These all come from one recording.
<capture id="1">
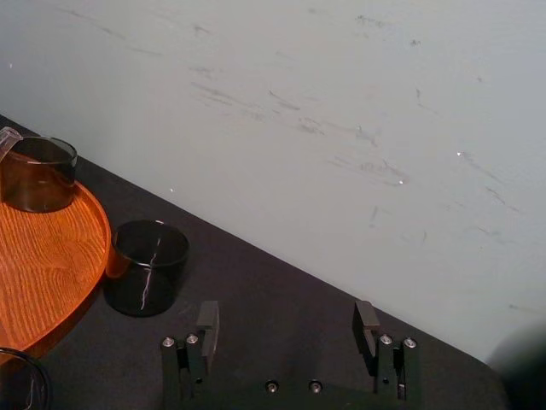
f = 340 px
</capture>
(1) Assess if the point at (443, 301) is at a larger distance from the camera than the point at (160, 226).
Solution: Yes
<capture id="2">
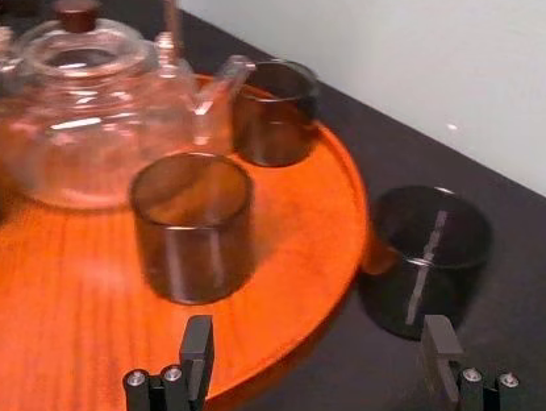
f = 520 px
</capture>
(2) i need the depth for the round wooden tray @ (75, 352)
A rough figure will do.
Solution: 271 millimetres
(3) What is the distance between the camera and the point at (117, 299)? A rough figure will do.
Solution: 297 millimetres
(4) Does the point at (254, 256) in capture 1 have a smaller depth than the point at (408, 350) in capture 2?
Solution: No
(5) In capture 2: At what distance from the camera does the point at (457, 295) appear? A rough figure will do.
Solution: 260 millimetres
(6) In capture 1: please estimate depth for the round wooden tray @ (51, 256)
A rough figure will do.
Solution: 306 millimetres
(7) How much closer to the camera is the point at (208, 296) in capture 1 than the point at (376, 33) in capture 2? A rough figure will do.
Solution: 116 millimetres
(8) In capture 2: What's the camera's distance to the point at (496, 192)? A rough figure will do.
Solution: 392 millimetres
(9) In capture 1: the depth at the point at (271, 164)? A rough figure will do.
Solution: 418 millimetres
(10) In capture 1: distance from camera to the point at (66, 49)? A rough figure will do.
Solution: 449 millimetres
